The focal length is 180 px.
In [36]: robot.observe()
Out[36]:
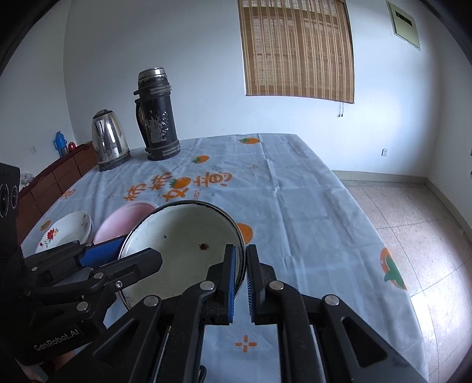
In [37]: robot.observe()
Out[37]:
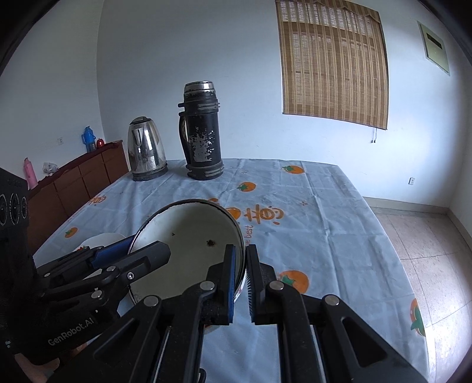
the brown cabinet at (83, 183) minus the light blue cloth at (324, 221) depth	116.7 centimeters
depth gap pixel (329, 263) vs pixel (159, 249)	16.3 centimeters
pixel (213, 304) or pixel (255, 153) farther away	Pixel (255, 153)
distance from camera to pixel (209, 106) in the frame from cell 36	162.9 centimeters
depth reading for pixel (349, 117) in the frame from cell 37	142.2 centimeters
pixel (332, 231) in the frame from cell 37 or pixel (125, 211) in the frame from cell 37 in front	Pixel (332, 231) in the frame from cell 37
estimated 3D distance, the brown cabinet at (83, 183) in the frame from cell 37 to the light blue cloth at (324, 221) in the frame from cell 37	236.4 centimeters
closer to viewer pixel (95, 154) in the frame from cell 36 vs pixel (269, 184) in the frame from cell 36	Pixel (269, 184) in the frame from cell 36
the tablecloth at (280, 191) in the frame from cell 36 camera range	37.4 centimeters
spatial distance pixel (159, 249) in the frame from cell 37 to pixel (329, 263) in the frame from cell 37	28.8 centimeters
